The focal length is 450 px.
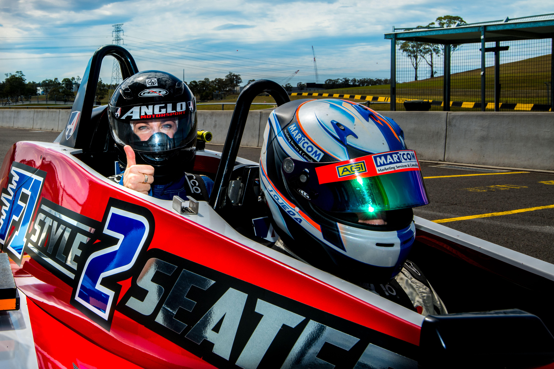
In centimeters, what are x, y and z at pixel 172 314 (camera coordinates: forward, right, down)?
(148, -34, 42)

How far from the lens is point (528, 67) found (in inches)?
430

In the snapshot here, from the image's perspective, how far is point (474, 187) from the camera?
6.47 metres

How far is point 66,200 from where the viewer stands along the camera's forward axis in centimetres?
196

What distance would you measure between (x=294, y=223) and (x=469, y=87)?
1068 cm

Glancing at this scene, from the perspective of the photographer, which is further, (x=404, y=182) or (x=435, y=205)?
(x=435, y=205)

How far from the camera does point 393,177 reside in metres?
1.50

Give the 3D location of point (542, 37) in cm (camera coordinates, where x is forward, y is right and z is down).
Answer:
(1088, 638, -353)

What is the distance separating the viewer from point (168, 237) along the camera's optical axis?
1542 millimetres

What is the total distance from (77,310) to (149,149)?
36.6 inches

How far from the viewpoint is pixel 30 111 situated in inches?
818

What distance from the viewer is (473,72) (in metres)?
10.6

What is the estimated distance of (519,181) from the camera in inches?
271

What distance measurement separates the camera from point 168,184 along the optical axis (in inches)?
99.2

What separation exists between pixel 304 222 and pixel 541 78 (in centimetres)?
1164

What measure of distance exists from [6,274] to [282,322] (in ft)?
4.03

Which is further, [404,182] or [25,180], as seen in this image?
[25,180]

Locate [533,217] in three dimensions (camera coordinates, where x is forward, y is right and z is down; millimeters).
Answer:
(4914, 2775, 361)

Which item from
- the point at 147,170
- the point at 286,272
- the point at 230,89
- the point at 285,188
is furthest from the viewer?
the point at 230,89

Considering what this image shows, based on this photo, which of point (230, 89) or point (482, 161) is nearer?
point (482, 161)

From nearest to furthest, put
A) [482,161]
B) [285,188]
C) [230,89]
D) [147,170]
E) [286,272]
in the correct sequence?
1. [286,272]
2. [285,188]
3. [147,170]
4. [482,161]
5. [230,89]

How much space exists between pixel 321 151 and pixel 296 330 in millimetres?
607

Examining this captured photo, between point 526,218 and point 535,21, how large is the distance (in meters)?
7.07
